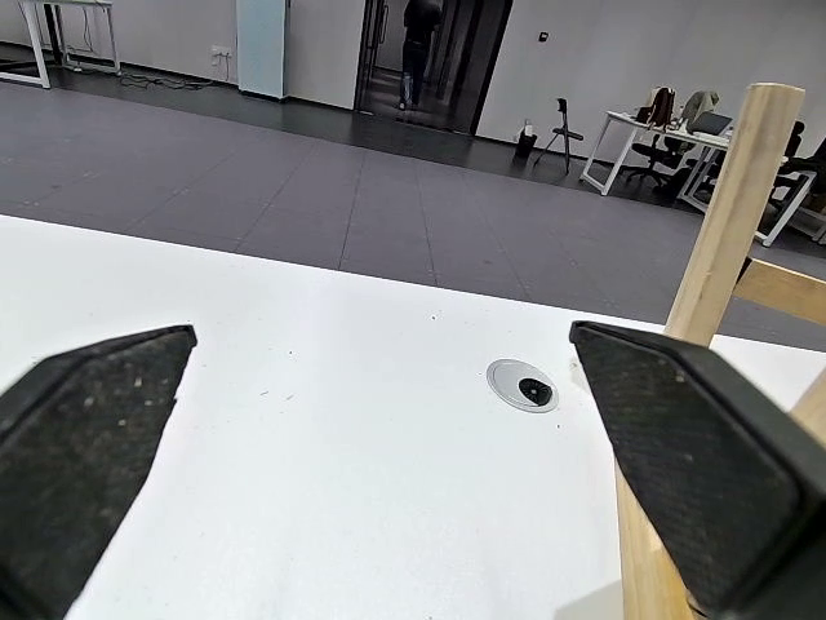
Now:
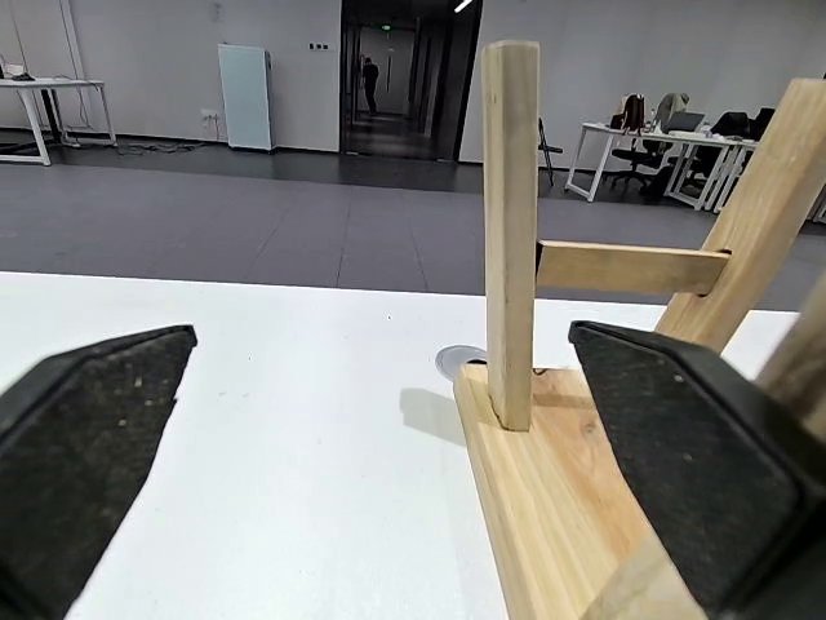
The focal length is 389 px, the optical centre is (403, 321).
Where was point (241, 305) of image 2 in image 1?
[277, 295]
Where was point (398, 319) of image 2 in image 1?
[440, 329]
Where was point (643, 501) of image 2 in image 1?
on the gripper
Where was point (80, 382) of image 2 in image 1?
on the gripper
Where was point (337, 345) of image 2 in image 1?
[380, 354]
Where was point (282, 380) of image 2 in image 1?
[326, 392]
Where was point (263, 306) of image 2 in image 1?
[301, 299]
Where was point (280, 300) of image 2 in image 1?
[318, 293]
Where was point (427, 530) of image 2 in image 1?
[490, 589]
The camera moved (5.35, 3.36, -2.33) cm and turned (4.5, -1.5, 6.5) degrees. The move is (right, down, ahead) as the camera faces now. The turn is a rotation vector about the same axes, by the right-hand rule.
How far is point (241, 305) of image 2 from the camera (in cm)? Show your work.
Same point in image 1: (277, 295)
Lens distortion: small
With the camera's turn undone = (277, 295) rotated by (-4.5, 1.5, -6.5) degrees = (288, 339)
Disparity in x = 288 − 241 = 47 px
Pixels from centre = 288 − 403 = -115 px
Depth = (focal length × move right − pixels from centre × move ahead) ÷ disparity = (389 × 5.35 − (-115) × (-2.33)) ÷ 47 = (2081.15 − 267.95) ÷ 47 = 1813.2 ÷ 47 = 38.6 cm
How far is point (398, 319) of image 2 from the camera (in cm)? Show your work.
Same point in image 1: (440, 329)
Lens distortion: small
With the camera's turn undone = (440, 329) rotated by (-4.5, 1.5, -6.5) degrees = (453, 355)
Disparity in x = 453 − 398 = 55 px
Pixels from centre = 453 − 403 = 50 px
Depth = (focal length × move right − pixels from centre × move ahead) ÷ disparity = (389 × 5.35 − 50 × (-2.33)) ÷ 55 = (2081.15 − (-116.5)) ÷ 55 = 2197.65 ÷ 55 = 40.0 cm
